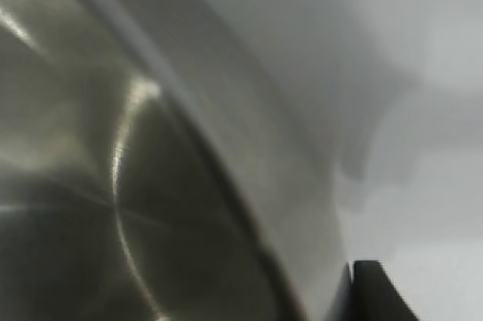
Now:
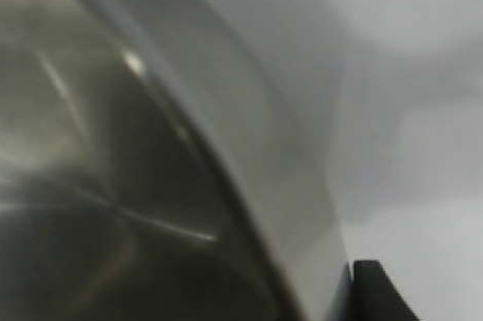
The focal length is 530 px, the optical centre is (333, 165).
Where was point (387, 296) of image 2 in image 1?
on the gripper
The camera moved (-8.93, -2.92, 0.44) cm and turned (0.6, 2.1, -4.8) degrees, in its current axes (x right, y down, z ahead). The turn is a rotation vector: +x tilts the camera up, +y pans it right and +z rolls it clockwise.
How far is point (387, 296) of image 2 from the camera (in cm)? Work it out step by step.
Same point in image 1: it moves with the camera, so can't triangulate
Depth ≈ 9.9 cm
